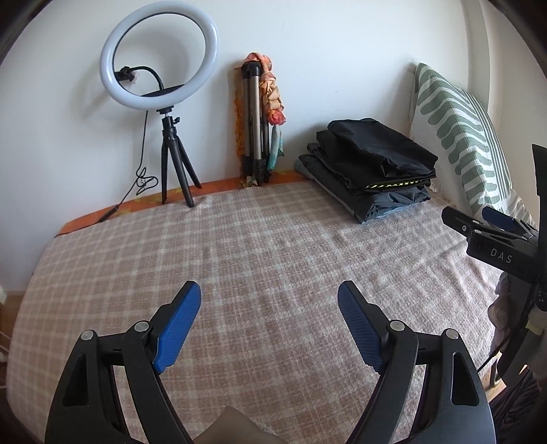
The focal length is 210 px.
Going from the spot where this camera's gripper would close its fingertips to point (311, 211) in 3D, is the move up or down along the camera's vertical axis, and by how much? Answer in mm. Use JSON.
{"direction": "up", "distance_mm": 67}

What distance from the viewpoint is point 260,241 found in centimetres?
35.0

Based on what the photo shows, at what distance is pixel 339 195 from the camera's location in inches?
15.69

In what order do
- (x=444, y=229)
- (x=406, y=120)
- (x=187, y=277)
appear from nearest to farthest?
(x=187, y=277)
(x=444, y=229)
(x=406, y=120)

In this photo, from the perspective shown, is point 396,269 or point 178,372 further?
point 396,269

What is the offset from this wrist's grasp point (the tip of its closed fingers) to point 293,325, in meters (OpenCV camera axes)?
(0.029, 0.084, 0.102)

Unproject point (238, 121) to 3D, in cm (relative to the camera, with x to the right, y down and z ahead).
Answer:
(-7.5, -25.2, 45.3)

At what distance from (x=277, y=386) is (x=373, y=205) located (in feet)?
1.047

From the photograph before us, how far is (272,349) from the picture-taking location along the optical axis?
208mm

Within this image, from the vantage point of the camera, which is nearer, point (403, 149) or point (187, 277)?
point (187, 277)

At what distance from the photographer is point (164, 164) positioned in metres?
0.419

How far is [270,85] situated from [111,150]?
429mm

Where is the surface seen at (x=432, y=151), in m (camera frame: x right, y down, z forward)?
(0.507, -0.237, 0.477)

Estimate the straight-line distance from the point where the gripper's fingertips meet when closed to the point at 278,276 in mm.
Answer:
165

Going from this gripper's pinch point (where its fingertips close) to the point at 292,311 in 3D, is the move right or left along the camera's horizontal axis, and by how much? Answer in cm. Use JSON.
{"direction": "right", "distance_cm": 2.9}

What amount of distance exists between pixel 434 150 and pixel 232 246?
0.643 metres

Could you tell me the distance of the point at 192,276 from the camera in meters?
0.292

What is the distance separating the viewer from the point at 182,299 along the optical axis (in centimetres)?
9.0

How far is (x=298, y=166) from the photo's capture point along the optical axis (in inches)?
21.89

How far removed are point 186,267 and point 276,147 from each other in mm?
329

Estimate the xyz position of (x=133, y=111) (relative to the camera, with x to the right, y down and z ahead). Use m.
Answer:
(-0.327, -0.278, 0.372)

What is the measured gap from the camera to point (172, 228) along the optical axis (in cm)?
38.2

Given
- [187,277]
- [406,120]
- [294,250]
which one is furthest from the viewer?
[406,120]

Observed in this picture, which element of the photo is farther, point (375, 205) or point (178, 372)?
point (375, 205)

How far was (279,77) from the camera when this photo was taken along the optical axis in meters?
0.420

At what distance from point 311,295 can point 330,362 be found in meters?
0.097

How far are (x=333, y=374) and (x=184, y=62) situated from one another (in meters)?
0.614
